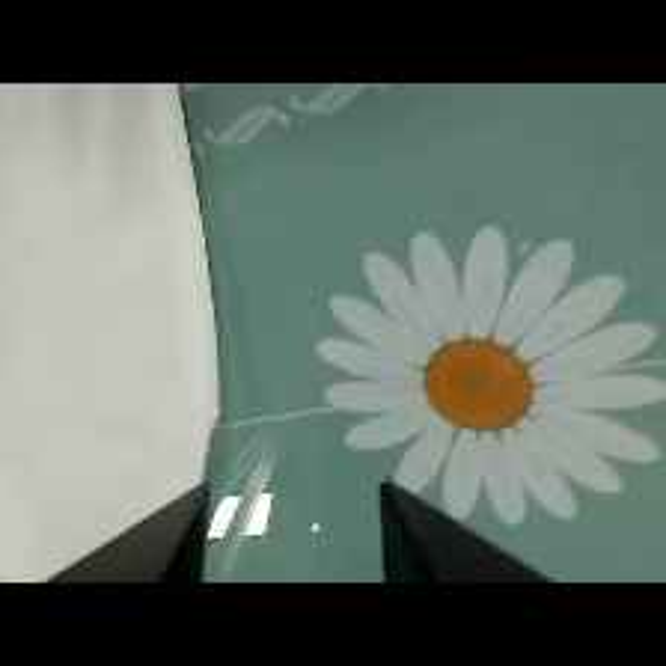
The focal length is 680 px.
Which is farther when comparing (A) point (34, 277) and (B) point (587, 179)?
(A) point (34, 277)

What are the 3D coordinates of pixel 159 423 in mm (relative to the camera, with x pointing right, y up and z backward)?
(-63, -26, -331)

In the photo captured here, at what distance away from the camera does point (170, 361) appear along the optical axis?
1.035ft

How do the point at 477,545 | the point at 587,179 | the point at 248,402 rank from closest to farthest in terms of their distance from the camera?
1. the point at 477,545
2. the point at 587,179
3. the point at 248,402

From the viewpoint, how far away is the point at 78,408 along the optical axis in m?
0.335

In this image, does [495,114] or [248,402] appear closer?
[495,114]

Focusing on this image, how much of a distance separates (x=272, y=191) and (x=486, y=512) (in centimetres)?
16.1

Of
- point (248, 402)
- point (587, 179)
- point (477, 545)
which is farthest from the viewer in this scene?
point (248, 402)

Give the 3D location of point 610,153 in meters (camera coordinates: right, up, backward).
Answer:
(0.101, 0.068, -0.215)

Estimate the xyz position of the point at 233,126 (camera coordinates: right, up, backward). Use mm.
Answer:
(-21, 92, -256)

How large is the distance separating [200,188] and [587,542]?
8.39 inches

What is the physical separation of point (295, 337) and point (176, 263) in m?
0.060

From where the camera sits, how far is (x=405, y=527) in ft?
0.551

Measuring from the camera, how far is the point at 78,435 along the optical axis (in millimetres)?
342

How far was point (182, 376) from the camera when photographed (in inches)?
12.48

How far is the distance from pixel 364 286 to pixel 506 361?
0.201ft

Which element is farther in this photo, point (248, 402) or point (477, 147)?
point (248, 402)

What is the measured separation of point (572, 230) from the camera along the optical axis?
0.752 ft

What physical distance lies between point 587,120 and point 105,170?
0.608ft

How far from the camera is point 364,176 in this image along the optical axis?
0.250 metres

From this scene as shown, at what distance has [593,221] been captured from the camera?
8.87 inches

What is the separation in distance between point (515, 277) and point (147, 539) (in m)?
0.161

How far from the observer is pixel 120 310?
31.4 cm
